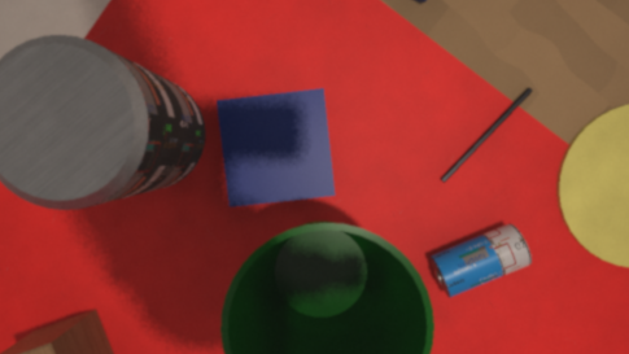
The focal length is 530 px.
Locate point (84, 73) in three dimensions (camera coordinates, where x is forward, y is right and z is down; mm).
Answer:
(196, -85, -38)

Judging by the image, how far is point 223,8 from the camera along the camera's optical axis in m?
0.315

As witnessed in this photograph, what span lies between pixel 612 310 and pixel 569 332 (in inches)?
1.14

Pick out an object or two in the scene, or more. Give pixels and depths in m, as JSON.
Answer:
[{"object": "battery", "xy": [481, 259], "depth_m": 0.299}, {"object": "can", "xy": [83, 125], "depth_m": 0.196}, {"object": "tile", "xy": [275, 147], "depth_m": 0.310}, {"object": "cup", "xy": [327, 326], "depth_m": 0.308}]

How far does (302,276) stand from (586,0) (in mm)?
232

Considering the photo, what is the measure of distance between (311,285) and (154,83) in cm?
15.4

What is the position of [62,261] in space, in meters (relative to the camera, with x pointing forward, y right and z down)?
(0.321, -0.154, 0.052)

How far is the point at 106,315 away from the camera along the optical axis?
1.060ft

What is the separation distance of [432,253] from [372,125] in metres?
0.086

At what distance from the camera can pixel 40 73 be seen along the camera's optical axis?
19.5 centimetres

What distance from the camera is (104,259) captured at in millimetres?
321

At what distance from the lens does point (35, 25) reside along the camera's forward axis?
108.7 cm

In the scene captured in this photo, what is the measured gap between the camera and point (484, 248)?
30.1cm

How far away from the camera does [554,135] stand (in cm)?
32.2

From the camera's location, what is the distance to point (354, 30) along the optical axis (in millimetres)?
317
